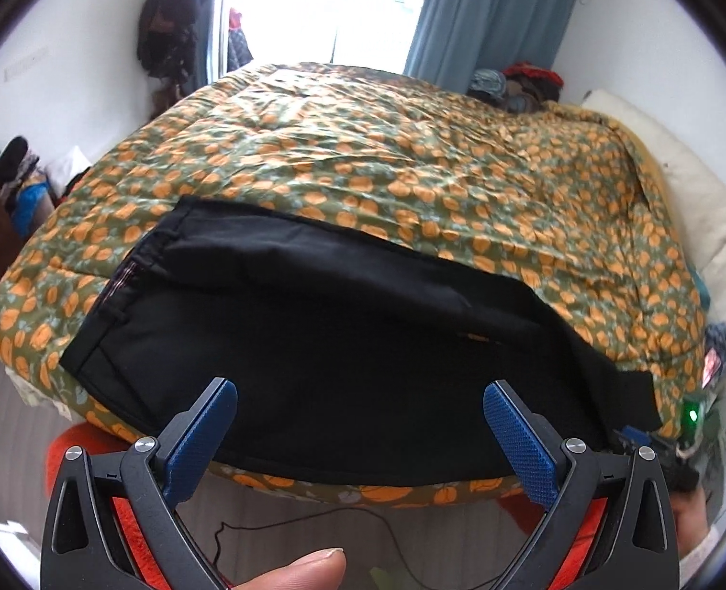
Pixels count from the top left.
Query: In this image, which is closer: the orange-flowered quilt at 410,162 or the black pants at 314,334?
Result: The black pants
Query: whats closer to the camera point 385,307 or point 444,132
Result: Point 385,307
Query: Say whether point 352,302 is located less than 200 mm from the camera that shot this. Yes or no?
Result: No
